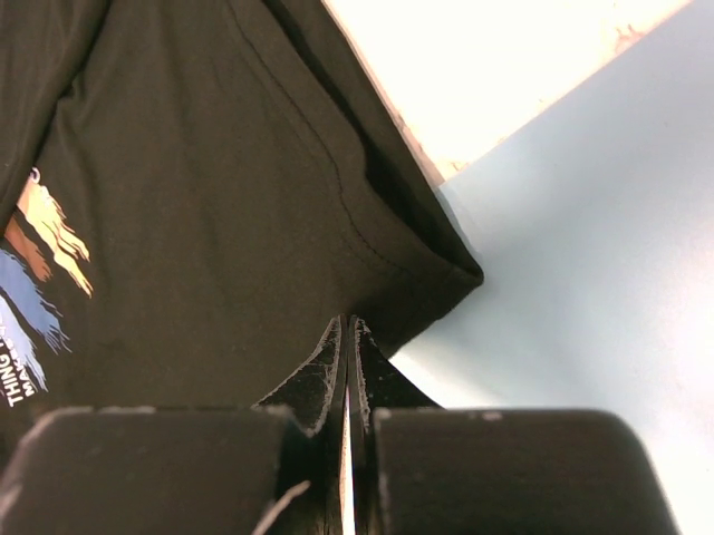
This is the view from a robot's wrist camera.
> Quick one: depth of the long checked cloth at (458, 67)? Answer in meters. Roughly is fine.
Not visible.
